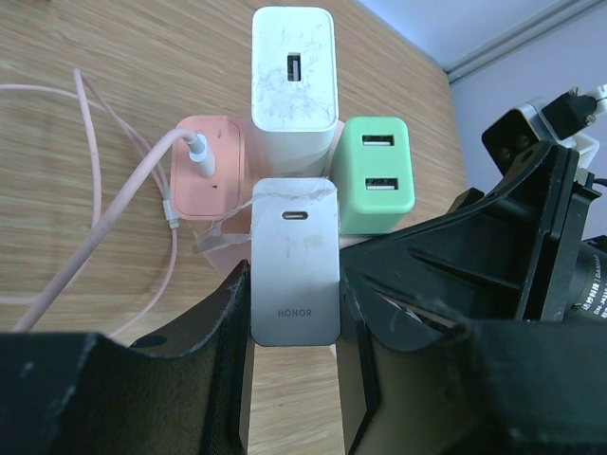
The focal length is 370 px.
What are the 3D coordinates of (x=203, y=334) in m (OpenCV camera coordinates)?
(-0.022, 0.023, 0.081)

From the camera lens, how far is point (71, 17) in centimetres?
25.7

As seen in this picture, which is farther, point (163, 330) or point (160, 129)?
point (160, 129)

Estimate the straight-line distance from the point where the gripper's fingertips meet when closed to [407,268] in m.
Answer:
0.05

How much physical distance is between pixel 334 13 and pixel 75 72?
0.36 m

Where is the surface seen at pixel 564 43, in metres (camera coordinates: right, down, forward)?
(0.413, -0.296, 0.584)

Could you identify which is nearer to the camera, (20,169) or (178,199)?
(178,199)

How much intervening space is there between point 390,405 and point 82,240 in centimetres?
22.8

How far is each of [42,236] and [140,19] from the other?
18.9cm

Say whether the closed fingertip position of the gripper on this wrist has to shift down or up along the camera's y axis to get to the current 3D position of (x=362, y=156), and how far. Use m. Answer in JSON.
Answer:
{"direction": "up", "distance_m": 0.046}

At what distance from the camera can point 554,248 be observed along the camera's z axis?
15.6cm

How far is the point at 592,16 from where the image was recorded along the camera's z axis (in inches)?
22.01

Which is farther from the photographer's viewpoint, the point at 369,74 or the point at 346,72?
the point at 369,74

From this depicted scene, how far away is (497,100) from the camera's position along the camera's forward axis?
651 mm

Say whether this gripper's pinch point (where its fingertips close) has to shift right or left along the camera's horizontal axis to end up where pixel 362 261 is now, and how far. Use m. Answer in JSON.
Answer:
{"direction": "right", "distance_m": 0.029}

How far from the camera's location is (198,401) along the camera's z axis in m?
0.06

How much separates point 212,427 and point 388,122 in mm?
118

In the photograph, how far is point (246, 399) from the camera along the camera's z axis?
0.371ft

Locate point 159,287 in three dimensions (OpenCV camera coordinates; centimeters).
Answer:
(-9.9, 4.0, 25.4)

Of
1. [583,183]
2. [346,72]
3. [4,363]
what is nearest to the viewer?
[4,363]

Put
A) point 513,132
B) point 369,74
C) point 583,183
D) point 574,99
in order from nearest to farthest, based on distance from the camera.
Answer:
1. point 583,183
2. point 574,99
3. point 513,132
4. point 369,74

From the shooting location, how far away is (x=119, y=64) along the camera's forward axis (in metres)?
0.27

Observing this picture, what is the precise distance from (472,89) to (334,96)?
2.189 feet

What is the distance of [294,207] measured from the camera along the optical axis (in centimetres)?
12.3

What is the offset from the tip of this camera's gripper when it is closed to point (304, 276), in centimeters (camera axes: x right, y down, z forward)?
(0.4, -0.3, -2.9)

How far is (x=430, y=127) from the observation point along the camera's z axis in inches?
23.26
